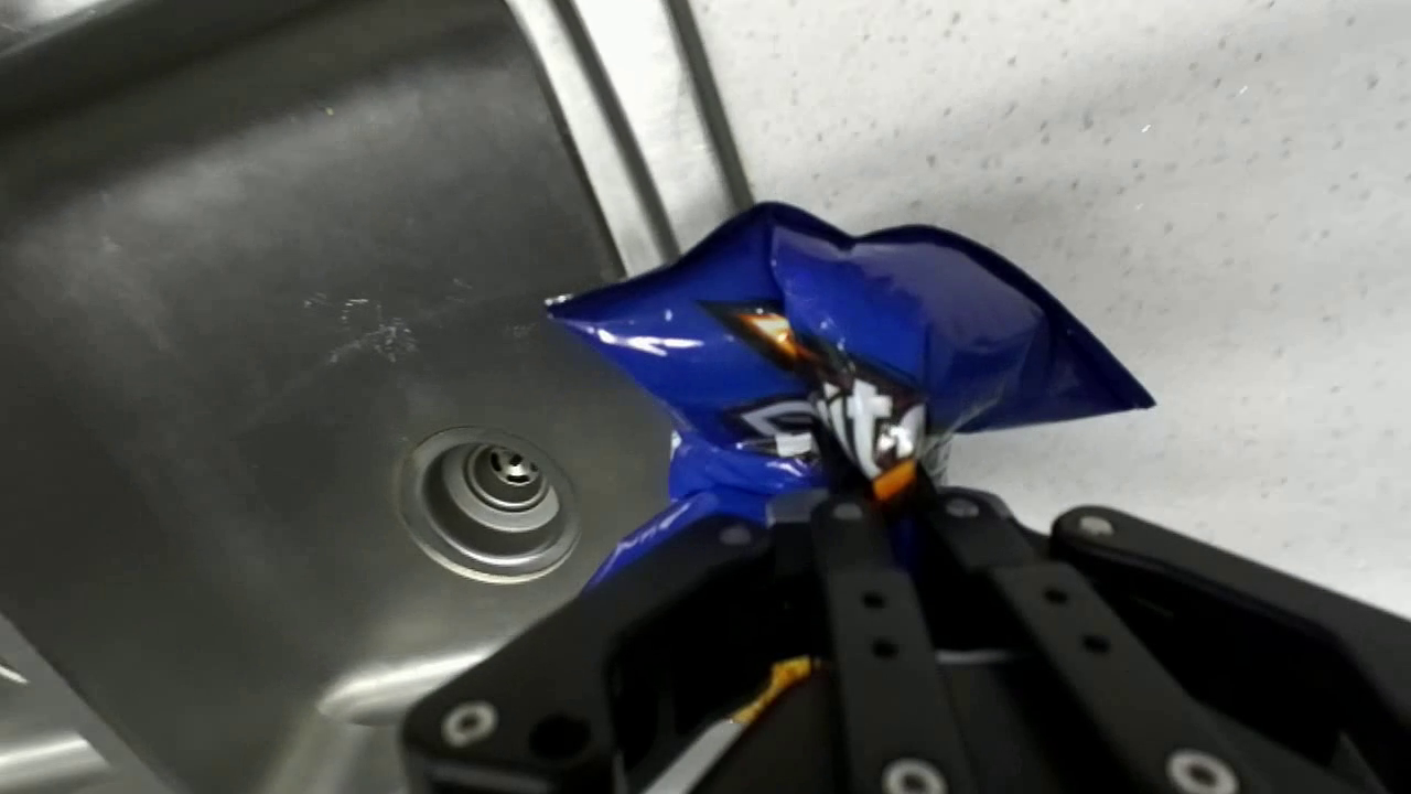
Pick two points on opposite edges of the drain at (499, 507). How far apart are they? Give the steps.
Physical size ≈ 11.3 cm
Edges: (400, 489), (577, 521)
Apparent size = √((577 - 400)² + (521 - 489)²) = 180 px
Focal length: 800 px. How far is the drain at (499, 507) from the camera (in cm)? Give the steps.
Distance from the camera = focal length × physical size / apparent size = 800 × 11.3 / 180 = 50.2 cm
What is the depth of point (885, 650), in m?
0.09
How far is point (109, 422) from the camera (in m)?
0.47
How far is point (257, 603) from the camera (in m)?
0.53
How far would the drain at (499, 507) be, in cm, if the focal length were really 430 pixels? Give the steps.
Distance from the camera = focal length × physical size / apparent size = 430 × 11.3 / 180 = 27.0 cm
